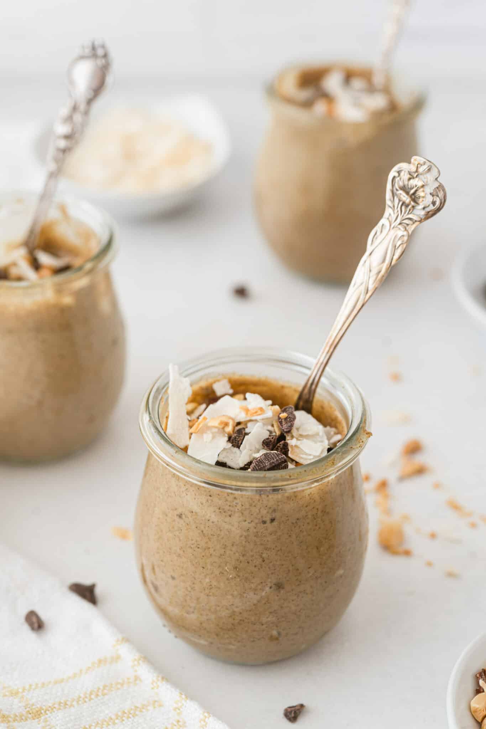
Which is nearer to us in this shot, the small white bowl at x=156, y=200 or the glass jar at x=251, y=527? the glass jar
Before I do anything, I need to know how wide the glass jar at x=251, y=527 is. Report lengths in cm. The glass jar at x=251, y=527: about 6.7 centimetres.
What is the maximum extent of the white coconut flake at x=178, y=407 in cm? Estimated 2.5 centimetres.
What is the true length of the white dish with coconut flakes at x=146, y=156, not its size in pixels in cm? I'd put the white dish with coconut flakes at x=146, y=156 at 9.8 centimetres.
Report the point-to-point distance between the glass jar at x=251, y=527 and the white coconut flake at x=178, y=407. Report lengths in cm. ~4.5 centimetres
